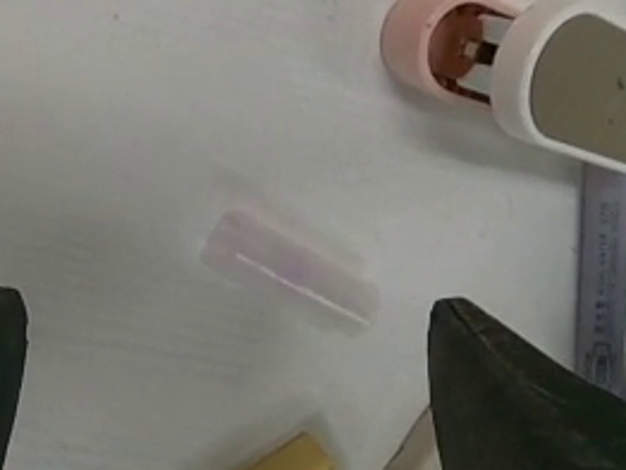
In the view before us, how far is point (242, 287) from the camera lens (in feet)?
0.65

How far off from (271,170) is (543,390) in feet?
0.33

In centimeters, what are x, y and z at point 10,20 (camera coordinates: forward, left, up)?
(15.8, 5.3, 3.7)

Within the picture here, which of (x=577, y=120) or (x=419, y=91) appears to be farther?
(x=419, y=91)

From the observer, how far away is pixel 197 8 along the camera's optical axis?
0.17 m

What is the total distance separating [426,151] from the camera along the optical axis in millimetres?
207

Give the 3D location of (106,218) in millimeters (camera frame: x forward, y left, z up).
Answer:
(179, 40, 3)

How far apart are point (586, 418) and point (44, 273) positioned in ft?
0.37

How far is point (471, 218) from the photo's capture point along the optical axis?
0.22 meters

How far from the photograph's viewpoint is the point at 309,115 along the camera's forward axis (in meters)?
0.19

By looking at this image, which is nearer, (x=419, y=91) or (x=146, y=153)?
(x=146, y=153)

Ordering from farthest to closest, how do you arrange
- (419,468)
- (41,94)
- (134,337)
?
(419,468) → (134,337) → (41,94)

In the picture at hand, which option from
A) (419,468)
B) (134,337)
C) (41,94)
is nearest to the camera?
(41,94)

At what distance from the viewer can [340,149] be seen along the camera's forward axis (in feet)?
0.65

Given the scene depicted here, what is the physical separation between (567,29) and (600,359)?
0.375 ft

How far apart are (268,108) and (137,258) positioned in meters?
0.04

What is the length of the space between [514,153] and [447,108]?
23 mm

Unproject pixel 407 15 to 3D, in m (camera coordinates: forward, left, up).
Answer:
(0.187, -0.019, 0.044)

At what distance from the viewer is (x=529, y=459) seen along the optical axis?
0.315 feet

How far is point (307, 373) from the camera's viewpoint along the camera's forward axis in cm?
21.3

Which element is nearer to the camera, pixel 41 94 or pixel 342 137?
pixel 41 94

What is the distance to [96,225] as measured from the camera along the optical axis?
0.585 feet
